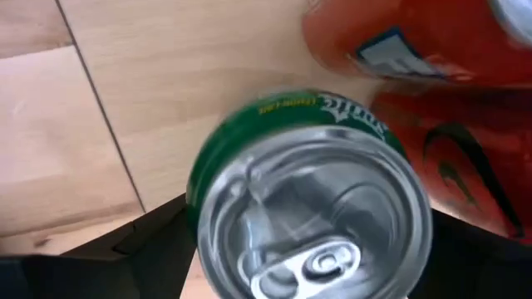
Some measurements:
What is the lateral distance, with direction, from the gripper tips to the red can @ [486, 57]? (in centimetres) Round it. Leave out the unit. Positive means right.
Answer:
+4
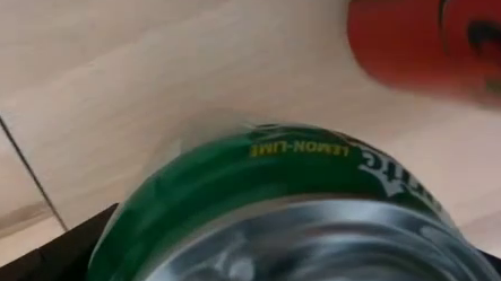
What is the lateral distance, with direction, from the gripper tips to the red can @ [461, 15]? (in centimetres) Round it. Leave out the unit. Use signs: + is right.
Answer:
+6
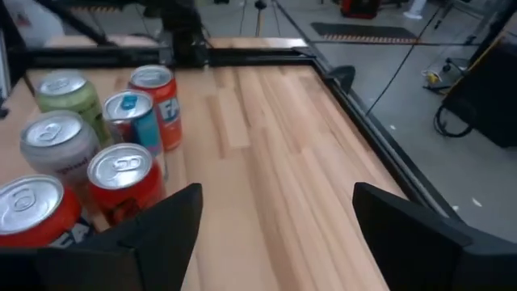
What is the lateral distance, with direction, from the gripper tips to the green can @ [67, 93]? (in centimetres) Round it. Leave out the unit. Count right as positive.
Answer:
-24
